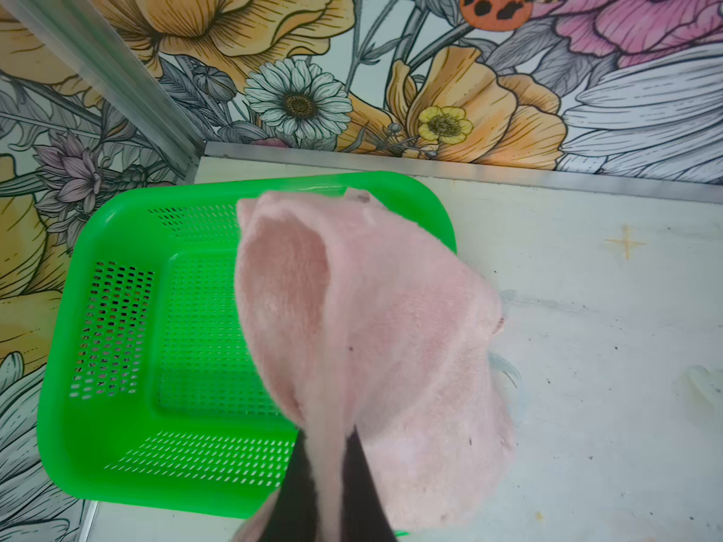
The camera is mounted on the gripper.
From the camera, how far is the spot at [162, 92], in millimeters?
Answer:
346 mm
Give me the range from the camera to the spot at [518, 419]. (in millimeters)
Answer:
322 mm
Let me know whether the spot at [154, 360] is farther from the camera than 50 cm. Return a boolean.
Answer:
False
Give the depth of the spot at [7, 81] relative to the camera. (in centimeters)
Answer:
21.9 cm
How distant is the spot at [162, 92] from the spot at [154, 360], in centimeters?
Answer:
30.9 cm
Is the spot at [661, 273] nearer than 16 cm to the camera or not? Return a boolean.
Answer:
False
